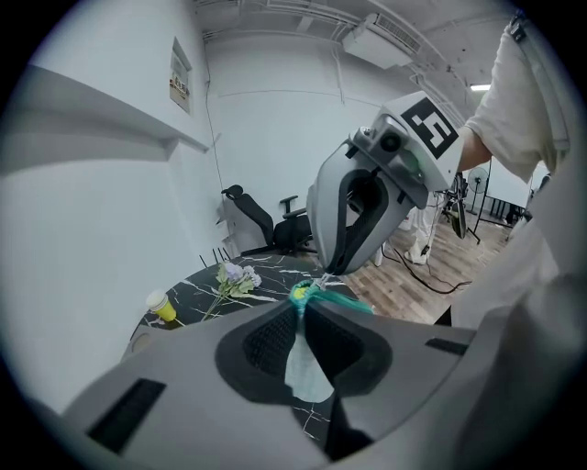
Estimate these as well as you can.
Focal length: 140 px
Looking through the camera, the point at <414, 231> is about 205 cm away.
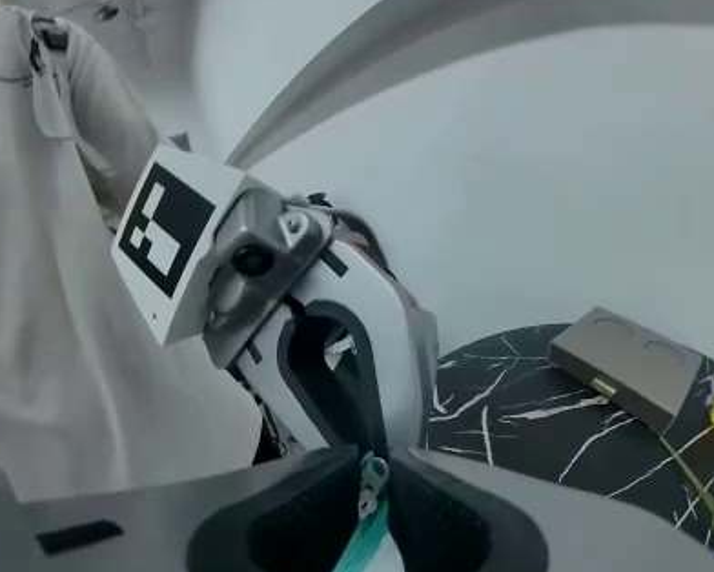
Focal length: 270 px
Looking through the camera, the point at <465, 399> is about 42 cm away.
